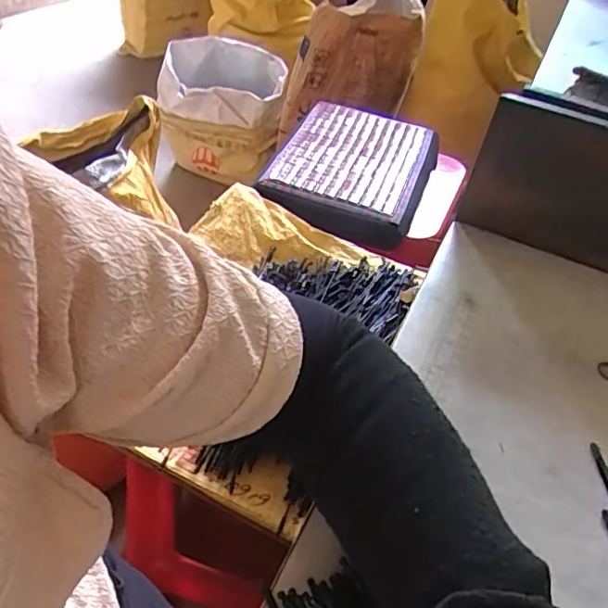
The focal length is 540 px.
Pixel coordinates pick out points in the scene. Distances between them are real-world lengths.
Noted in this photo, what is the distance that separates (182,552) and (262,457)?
372mm

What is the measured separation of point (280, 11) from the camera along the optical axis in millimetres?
1431

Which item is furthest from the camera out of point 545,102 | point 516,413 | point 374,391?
point 545,102

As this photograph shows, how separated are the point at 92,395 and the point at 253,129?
1.356 metres

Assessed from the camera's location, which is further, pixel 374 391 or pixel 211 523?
pixel 211 523

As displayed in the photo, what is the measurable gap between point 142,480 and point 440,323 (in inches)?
19.67

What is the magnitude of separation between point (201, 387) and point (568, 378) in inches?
11.26

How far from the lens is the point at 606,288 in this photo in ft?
1.540

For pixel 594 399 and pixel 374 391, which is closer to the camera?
pixel 374 391

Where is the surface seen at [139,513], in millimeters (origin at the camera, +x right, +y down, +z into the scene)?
(-220, 281, 729)

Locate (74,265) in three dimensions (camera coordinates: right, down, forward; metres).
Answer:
(-0.073, -0.012, 0.174)

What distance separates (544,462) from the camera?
1.092ft

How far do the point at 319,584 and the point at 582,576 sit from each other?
0.140 meters

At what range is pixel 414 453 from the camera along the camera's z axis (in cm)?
22.5

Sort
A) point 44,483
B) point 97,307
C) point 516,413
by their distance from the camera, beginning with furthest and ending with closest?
point 516,413
point 44,483
point 97,307

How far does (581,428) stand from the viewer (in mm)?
352

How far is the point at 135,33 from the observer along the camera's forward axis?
6.547 ft

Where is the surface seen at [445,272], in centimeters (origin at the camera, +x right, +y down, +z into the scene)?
(11.7, -2.7, 45.2)

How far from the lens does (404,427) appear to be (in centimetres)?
23.4

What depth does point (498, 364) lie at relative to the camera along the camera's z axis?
1.271 feet

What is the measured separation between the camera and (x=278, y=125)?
4.703 ft

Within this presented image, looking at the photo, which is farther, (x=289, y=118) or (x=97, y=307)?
(x=289, y=118)

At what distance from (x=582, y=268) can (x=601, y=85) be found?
9.28 inches
